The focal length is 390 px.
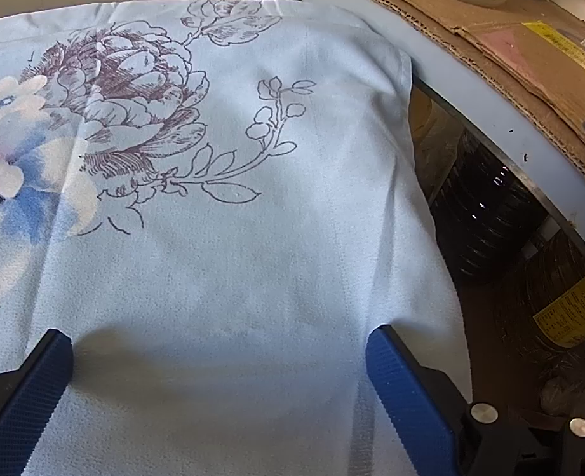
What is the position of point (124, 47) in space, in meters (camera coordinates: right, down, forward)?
(-0.087, -0.104, 0.180)

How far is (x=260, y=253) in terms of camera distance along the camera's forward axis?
137 mm

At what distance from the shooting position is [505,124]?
0.198 meters

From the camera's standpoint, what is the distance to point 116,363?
10.7 centimetres

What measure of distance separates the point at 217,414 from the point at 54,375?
0.049 metres

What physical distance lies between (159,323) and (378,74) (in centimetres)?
16.6

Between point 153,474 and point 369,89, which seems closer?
point 153,474

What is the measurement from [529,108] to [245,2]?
0.590 feet

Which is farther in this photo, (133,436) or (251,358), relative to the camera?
(251,358)

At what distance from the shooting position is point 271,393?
0.364 ft

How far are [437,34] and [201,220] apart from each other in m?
0.180

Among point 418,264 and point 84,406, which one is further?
point 418,264

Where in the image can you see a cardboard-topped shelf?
(568, 72)

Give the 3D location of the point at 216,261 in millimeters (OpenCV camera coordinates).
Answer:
(-26, 8, 133)

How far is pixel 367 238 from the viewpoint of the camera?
13.7cm

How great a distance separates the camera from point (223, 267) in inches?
5.20

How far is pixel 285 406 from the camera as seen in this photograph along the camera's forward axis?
109 mm

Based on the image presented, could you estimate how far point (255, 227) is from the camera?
14.2 centimetres
